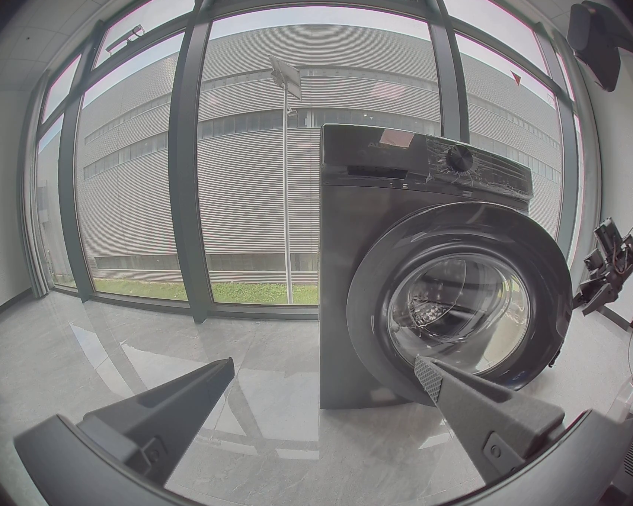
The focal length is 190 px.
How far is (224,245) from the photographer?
1075mm

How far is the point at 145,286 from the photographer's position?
3.823 feet

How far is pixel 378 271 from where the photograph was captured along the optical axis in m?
0.371

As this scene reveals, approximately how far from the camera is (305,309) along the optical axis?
3.757 ft

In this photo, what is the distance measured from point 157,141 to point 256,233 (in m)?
0.899

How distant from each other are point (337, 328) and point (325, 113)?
1.006m

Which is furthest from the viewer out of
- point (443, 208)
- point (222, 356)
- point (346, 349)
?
point (222, 356)

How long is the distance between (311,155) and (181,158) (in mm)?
681

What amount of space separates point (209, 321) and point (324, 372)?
2.964ft

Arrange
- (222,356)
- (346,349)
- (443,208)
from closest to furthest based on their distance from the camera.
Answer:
1. (443,208)
2. (346,349)
3. (222,356)

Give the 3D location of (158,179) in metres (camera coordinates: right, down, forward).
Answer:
(-0.987, -0.476, 0.971)

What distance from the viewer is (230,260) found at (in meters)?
1.099

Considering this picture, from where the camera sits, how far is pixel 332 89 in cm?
83.9

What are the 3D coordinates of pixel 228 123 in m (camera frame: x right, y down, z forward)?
(-0.482, -0.717, 0.895)

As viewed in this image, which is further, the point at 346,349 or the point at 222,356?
the point at 222,356

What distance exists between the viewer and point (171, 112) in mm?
729

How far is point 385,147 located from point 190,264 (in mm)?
1082

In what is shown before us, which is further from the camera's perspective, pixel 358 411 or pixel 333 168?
pixel 358 411

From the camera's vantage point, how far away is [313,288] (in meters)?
1.131

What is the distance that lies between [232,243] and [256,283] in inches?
10.83

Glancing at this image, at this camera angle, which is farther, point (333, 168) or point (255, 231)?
point (255, 231)

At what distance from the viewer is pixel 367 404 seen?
0.532 m

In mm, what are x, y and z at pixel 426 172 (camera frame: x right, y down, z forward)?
(216, -161, 336)
